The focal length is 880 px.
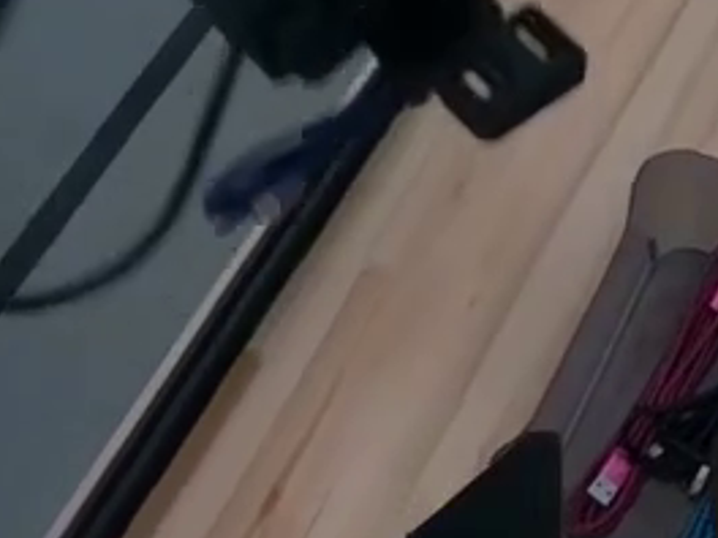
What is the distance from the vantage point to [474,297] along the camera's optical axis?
1.649ft

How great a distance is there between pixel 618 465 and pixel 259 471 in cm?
20.0

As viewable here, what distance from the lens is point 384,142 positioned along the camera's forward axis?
1.872 feet

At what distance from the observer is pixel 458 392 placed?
1.579ft

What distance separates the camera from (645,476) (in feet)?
1.35

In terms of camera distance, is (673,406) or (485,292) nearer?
(673,406)

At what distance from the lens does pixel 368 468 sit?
48.0 centimetres

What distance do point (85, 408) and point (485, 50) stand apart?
1.48m

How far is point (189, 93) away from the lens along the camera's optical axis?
1.94 m

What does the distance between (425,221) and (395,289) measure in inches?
1.82

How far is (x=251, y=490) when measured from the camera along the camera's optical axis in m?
0.50

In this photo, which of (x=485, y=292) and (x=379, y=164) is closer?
(x=485, y=292)

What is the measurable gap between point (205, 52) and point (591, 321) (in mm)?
1663

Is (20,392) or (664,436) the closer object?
(664,436)

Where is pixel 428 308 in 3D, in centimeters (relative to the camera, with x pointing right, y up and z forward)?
(4.1, -2.3, 51.0)

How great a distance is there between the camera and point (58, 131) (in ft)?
6.59

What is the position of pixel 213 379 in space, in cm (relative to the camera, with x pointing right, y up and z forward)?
(-7.9, -6.4, 53.3)

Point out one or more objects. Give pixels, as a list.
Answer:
- maroon cable (678, 365)
